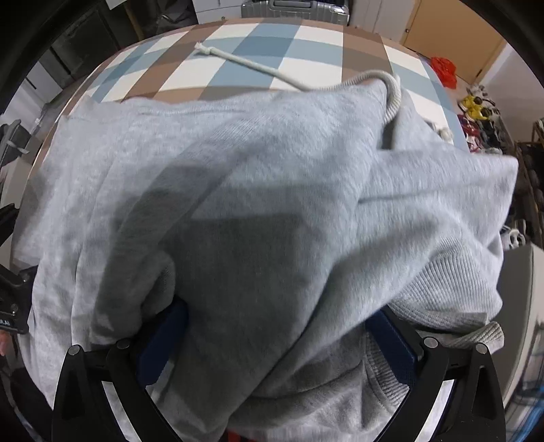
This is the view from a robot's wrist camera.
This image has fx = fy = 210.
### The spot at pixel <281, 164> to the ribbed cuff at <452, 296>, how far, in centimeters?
approx. 11.4cm

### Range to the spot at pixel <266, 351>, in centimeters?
approx. 8.1cm

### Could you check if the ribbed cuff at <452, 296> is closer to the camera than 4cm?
nope

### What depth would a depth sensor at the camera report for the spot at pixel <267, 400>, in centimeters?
approx. 8.3cm

